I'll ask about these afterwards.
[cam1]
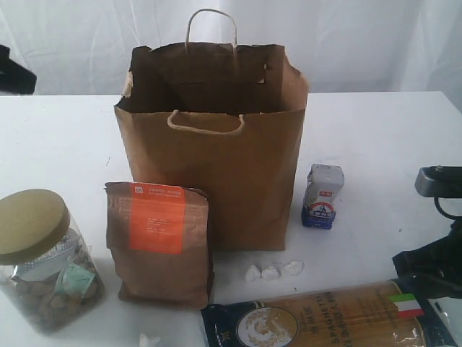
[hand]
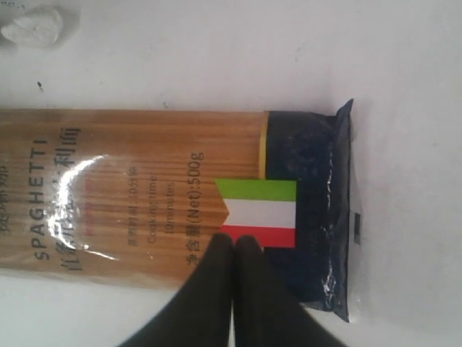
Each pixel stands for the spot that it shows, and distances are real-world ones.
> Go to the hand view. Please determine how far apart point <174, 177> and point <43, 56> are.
4.2 inches.
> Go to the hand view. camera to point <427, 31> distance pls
6.8 inches.
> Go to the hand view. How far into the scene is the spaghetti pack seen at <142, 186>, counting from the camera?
6.9 inches.
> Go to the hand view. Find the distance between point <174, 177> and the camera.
6.8 inches.
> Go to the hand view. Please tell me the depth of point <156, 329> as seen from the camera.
2.8 inches.
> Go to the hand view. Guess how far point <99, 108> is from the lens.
7.9 inches.
